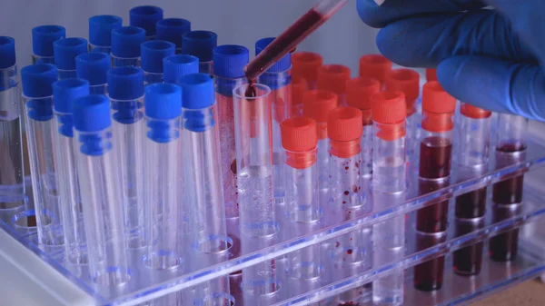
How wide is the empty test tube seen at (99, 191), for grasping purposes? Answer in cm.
1.4 centimeters.
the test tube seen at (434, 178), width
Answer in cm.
1.3 centimeters.
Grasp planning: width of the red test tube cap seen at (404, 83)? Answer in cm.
1.4 centimeters.
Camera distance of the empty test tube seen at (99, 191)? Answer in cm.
47.4 centimeters.
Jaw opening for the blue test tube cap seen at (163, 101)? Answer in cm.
1.3 centimeters.
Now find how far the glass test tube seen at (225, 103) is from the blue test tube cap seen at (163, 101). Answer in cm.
5.8 centimeters.
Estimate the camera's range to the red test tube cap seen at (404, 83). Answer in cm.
57.0 centimeters.
